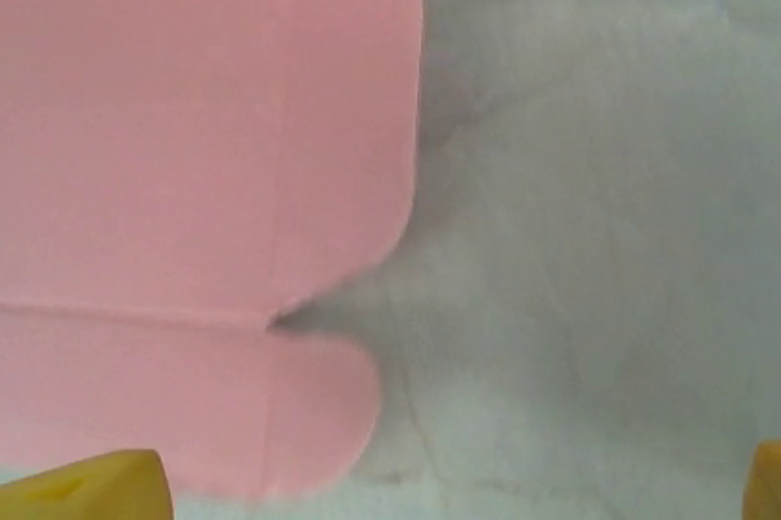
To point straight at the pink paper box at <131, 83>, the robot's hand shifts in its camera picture up.
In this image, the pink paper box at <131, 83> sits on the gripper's left.
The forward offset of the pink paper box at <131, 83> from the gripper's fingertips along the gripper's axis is 0.130 m.
